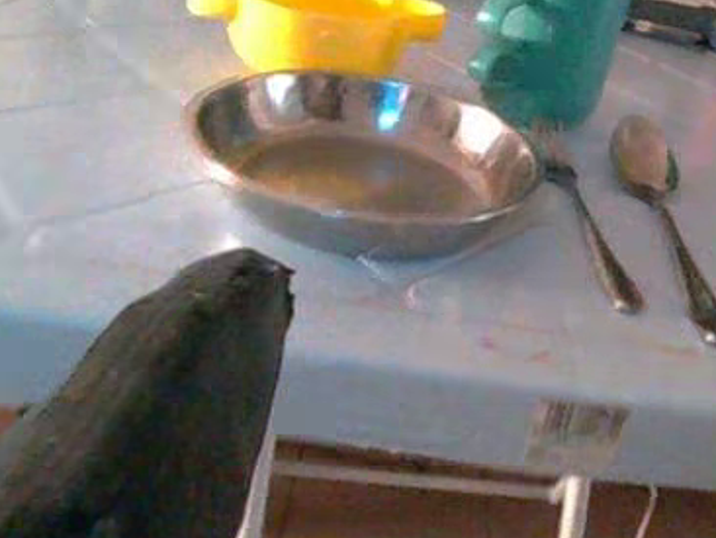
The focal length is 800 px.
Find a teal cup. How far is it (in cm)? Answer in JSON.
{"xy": [550, 20], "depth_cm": 45.1}
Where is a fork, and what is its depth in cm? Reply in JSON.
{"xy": [621, 286], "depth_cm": 34.3}
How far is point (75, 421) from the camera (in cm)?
6.3
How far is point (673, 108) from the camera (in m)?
0.608
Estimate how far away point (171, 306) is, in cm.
7.8
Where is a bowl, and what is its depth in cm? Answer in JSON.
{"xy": [358, 167], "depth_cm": 39.3}
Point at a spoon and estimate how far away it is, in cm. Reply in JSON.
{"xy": [642, 157], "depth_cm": 44.7}
